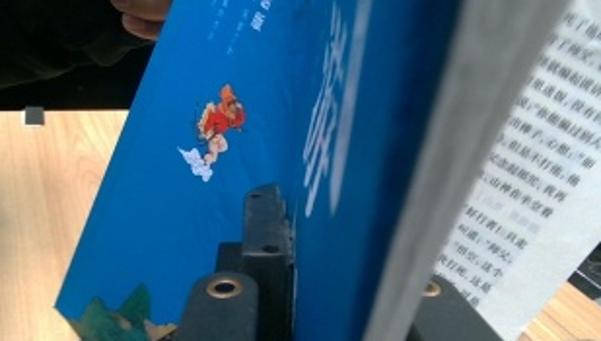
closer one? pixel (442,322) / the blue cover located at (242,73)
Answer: pixel (442,322)
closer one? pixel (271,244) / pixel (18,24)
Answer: pixel (271,244)
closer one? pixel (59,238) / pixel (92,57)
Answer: pixel (92,57)
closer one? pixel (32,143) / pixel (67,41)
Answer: pixel (67,41)
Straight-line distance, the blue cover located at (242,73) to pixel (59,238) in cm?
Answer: 28.5
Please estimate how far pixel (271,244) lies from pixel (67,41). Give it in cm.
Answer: 22.3
